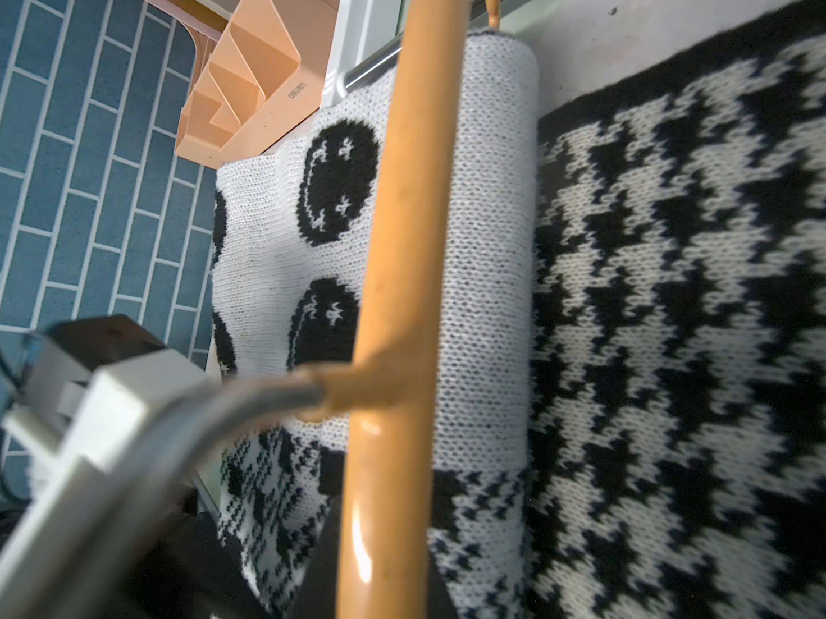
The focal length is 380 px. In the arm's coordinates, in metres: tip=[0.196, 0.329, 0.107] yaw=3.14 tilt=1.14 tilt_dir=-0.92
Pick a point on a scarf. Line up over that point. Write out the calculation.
Scarf: pixel (691, 294)
Going straight down, the gripper lands at: (549, 483)
Error right in the image ≈ 0.056 m
Error up in the image ≈ 0.057 m
Image right, in the arm's axes = (cos(yaw), sin(yaw)) = (cos(3.14), sin(3.14)) = (-1.000, 0.002)
Image up, in the arm's axes = (-sin(yaw), cos(yaw)) = (-0.002, -1.000)
Move = error right × image right + error up × image up = 0.056 × (-1.000, 0.002) + 0.057 × (-0.002, -1.000) = (-0.056, -0.057) m
New position = tip + move = (0.196, 0.329) + (-0.056, -0.057) = (0.140, 0.272) m
Distance to move = √((-0.056)² + (-0.057)²) = 0.080 m
Lined up to begin with (within 0.02 m)? 0.080 ≥ 0.02, so no
